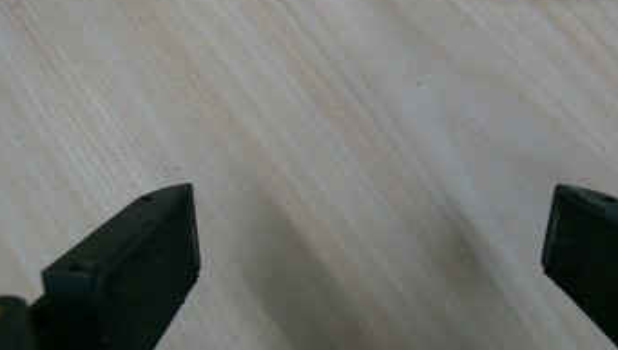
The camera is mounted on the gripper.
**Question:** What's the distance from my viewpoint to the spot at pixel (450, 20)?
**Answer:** 12.8 cm

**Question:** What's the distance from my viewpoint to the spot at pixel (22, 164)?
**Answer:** 12.9 cm

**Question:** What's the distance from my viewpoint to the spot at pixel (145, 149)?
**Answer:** 12.8 cm

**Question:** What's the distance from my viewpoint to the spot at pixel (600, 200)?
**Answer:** 7.4 cm

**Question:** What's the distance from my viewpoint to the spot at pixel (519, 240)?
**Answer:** 11.6 cm

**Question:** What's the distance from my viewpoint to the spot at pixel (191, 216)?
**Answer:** 8.9 cm

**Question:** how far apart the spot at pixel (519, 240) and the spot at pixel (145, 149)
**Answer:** 11.9 cm

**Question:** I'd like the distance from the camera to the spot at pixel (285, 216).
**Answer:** 12.2 cm

